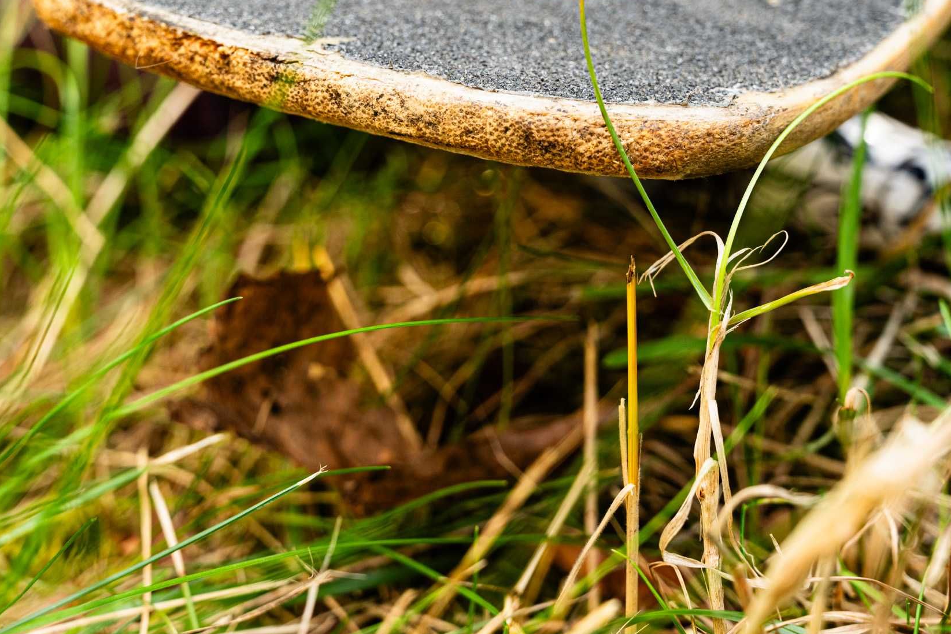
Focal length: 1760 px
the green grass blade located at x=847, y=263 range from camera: 264 mm.
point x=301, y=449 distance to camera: 280 mm.
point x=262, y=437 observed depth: 281 mm.
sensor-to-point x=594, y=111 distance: 247 mm.
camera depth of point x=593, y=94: 249 mm.
